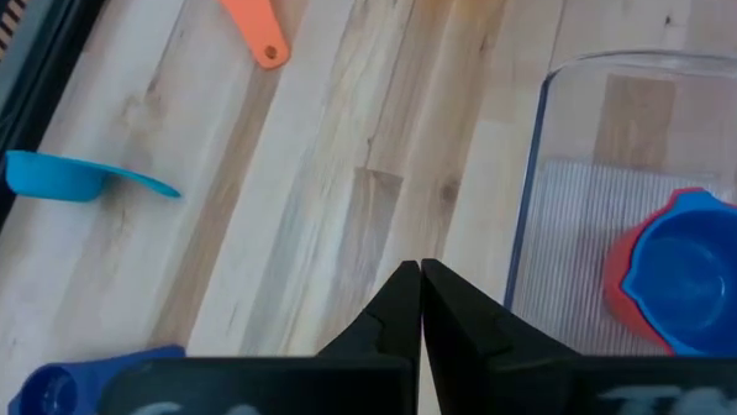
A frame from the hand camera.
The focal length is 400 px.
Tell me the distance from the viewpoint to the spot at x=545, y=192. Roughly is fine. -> 29 centimetres
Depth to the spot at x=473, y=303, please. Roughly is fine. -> 8 centimetres
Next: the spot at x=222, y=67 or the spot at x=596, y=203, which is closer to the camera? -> the spot at x=596, y=203
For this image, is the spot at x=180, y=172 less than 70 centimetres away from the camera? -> yep
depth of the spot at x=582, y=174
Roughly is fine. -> 28 centimetres
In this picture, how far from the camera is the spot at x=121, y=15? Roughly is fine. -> 42 centimetres
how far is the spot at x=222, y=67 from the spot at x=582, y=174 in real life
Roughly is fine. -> 32 centimetres
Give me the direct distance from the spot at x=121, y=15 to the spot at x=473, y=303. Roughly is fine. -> 49 centimetres
